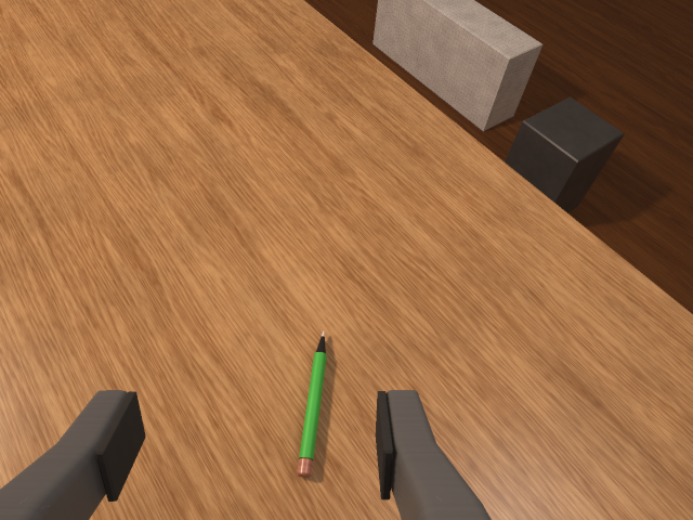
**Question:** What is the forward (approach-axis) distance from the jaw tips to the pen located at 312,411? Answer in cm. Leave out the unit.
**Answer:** 16.8

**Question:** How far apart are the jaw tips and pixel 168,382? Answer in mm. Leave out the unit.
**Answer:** 257

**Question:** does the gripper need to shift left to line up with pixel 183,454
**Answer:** yes

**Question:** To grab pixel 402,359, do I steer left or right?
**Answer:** right

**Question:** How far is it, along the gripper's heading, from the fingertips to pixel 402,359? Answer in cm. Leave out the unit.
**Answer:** 21.3

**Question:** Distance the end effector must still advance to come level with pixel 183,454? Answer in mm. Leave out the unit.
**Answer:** 146

